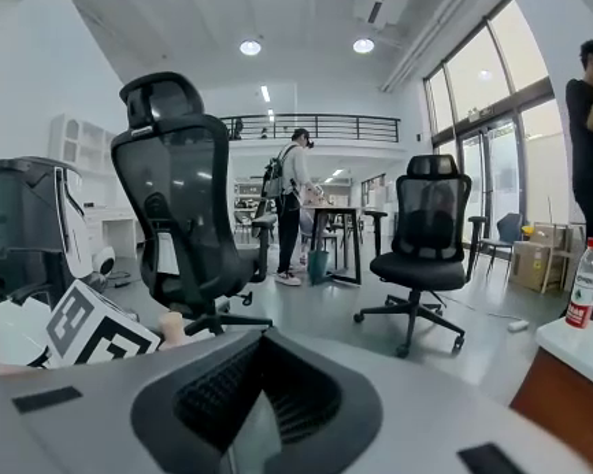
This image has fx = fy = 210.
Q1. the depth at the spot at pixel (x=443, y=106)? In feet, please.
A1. about 13.3 ft

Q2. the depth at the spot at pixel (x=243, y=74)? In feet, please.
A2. about 16.1 ft

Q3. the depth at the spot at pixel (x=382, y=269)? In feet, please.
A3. about 3.6 ft

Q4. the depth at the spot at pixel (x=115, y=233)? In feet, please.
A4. about 7.3 ft

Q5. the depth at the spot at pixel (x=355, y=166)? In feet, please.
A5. about 21.0 ft

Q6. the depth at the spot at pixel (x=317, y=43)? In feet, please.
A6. about 14.7 ft

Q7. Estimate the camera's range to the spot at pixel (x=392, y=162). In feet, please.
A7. about 19.9 ft

